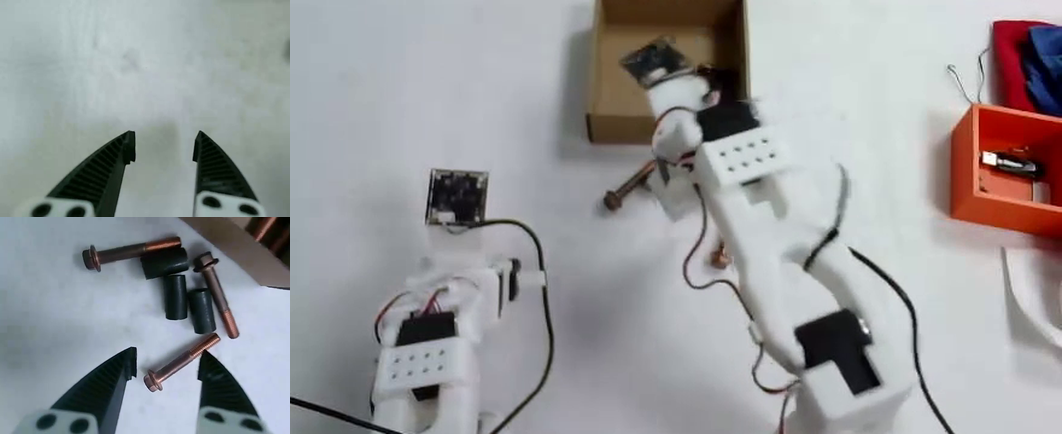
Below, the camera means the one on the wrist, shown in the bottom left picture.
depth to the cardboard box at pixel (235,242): 13 cm
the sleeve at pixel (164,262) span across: 2 cm
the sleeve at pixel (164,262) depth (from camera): 15 cm
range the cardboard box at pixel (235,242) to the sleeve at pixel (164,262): 5 cm
